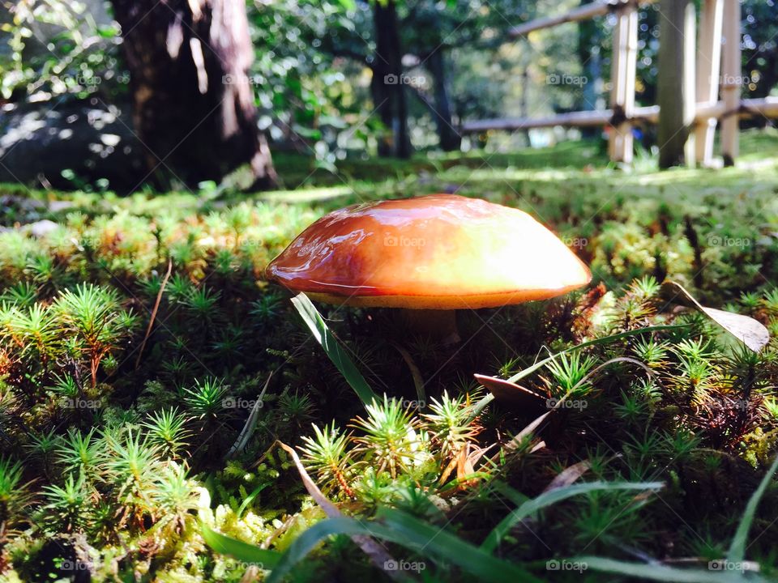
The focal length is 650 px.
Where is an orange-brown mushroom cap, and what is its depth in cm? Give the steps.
Location: (428, 255)
Endpoints: (277, 257), (588, 270)
Apparent span = √((588 - 277)² + (270 - 257)²) = 311 px
True span ≈ 7.5 cm
Depth = focal length · true span / apparent span = 650 · 7.5 / 311 = 15.7 cm
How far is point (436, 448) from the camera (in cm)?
15.0
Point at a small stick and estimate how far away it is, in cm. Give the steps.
Location: (154, 312)
Endpoints: (135, 369), (172, 259)
Apparent span = √((172 - 135)² + (369 - 259)²) = 116 px
True span ≈ 3.4 cm
Depth = focal length · true span / apparent span = 650 · 3.4 / 116 = 19.1 cm
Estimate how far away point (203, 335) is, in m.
0.199
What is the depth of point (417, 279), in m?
0.147
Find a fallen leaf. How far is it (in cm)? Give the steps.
Location: (721, 317)
Endpoints: (662, 286), (767, 342)
Apparent span = √((767 - 662)² + (342 - 286)²) = 119 px
True span ≈ 3.1 cm
Depth = focal length · true span / apparent span = 650 · 3.1 / 119 = 16.9 cm
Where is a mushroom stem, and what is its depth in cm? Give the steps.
Location: (432, 324)
Endpoints: (400, 315), (459, 332)
Apparent span = √((459 - 400)² + (332 - 315)²) = 61 px
True span ≈ 1.7 cm
Depth = focal length · true span / apparent span = 650 · 1.7 / 61 = 18.1 cm
